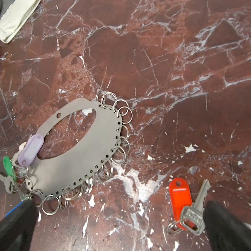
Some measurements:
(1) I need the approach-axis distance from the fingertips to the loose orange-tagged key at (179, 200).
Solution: 67mm.
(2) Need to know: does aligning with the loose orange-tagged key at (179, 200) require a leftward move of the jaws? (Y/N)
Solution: N
